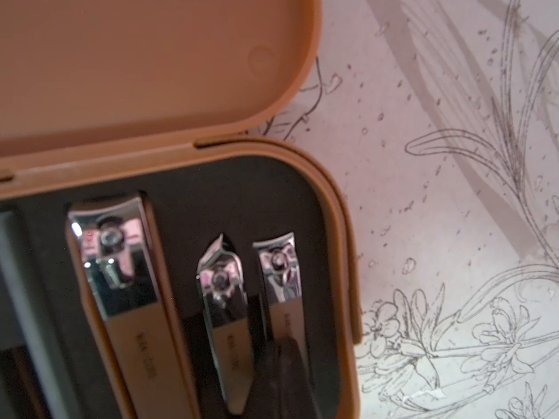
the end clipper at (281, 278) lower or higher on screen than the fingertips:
higher
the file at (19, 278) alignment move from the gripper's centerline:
6.1 cm to the left, 3.9 cm up
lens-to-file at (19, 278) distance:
7.0 cm
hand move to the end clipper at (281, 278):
0.0 cm to the right, 2.8 cm up, 0.3 cm forward
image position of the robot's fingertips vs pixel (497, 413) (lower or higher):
higher
